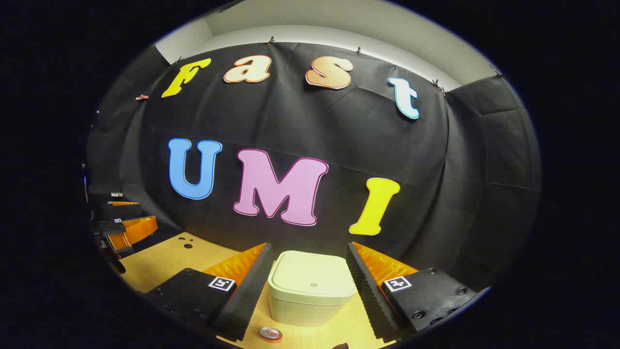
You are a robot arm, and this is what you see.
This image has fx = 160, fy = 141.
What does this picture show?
It shows a gripper's view of a pale container on a wooden table, in front of a black backdrop with colourful letters.
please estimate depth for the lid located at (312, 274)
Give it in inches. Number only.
12.1
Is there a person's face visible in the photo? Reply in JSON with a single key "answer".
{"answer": "no"}
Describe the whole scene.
A fisheye view shows a light wooden table with a pale, closed container standing between two black and orange gripper fingers. Behind it hangs a black cloth with large colourful letters spelling "Fast UMI". Part of another black and orange device is visible at the left, and a small round object lies on the table near the container.
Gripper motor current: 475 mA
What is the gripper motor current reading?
The gripper motor current is 475 mA.
